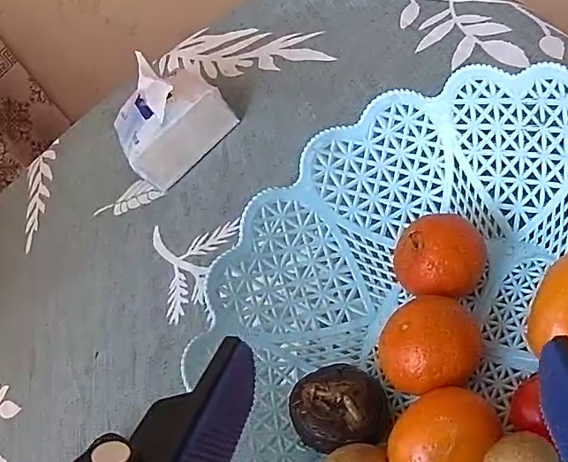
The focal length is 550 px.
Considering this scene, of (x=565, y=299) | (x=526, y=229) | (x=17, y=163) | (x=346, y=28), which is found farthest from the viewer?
(x=17, y=163)

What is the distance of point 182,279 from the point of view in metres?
0.366

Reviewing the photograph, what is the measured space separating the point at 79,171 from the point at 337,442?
49.7cm

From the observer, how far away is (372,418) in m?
0.202

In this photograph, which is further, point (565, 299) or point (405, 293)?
point (405, 293)

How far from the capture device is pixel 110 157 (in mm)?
578

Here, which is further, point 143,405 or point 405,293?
point 143,405

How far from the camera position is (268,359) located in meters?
0.244

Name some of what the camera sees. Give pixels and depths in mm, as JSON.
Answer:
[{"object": "oranges", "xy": [429, 344], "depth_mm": 187}]

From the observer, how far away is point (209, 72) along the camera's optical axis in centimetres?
55.4

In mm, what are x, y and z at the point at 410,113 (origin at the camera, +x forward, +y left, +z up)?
(247, -59, 56)

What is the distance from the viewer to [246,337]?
0.247 meters

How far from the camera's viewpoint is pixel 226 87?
0.514 m

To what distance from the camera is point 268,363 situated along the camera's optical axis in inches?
9.56

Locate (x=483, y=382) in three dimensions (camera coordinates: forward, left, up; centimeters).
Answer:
(19.6, -7.6, -6.0)

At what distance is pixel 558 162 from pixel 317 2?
15.31 inches

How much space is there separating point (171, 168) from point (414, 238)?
0.933 ft

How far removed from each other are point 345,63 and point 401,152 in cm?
19.3
